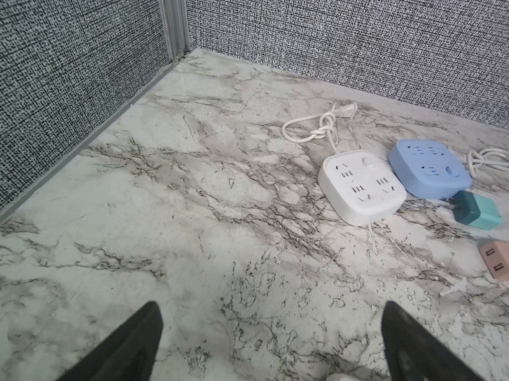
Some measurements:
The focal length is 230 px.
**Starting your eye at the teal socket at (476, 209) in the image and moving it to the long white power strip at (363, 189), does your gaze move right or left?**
Left

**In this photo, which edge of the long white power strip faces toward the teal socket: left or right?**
Right

